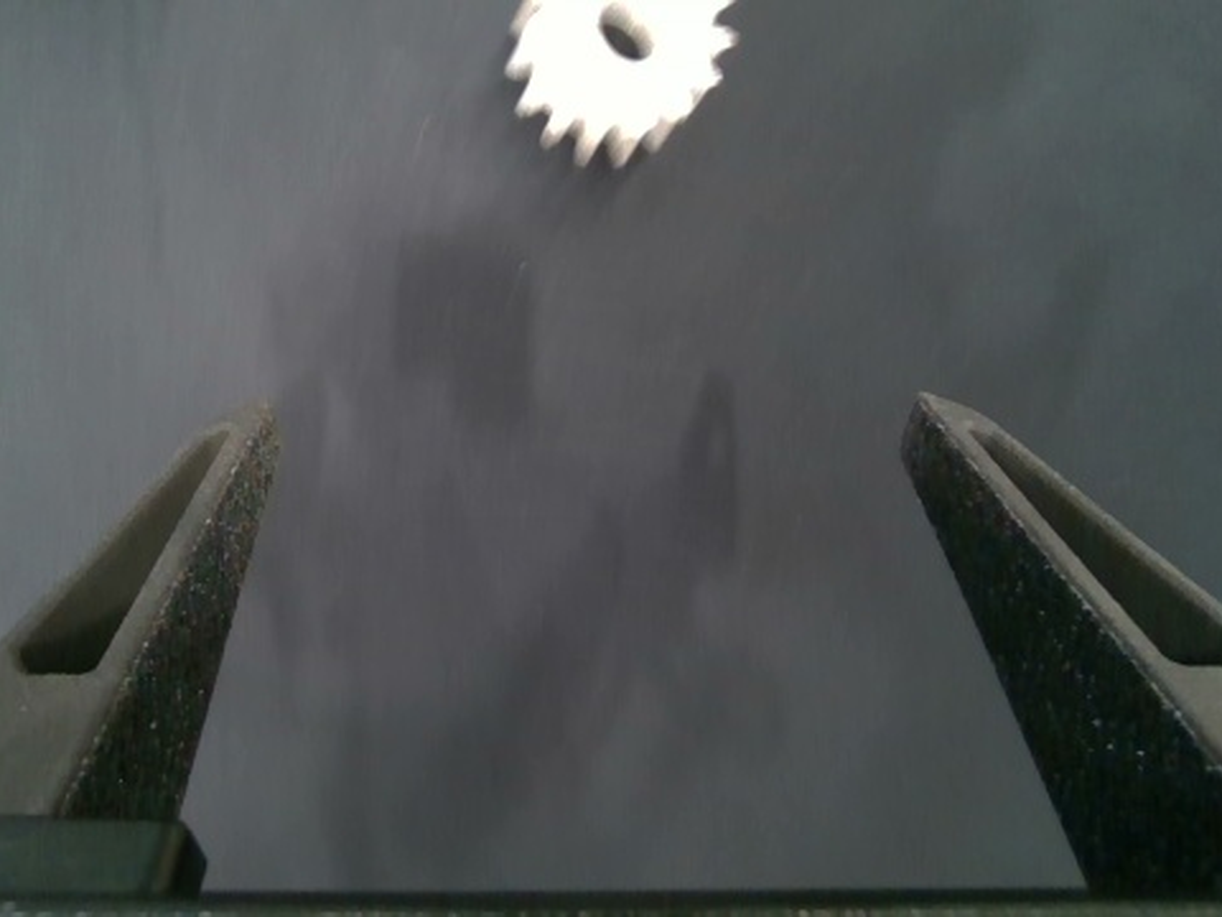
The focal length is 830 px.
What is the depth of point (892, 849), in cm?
24.3
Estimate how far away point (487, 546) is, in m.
0.213
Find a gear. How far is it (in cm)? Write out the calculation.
Position in the image: (619, 92)
Edge pixels: (528, 82), (716, 82)
Apparent size = 716 - 528 = 188 px
Physical size ≈ 4.1 cm
Distance from the camera = focal length × physical size / apparent size = 830 × 4.1 / 188 = 18.1 cm
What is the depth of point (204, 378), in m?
0.199
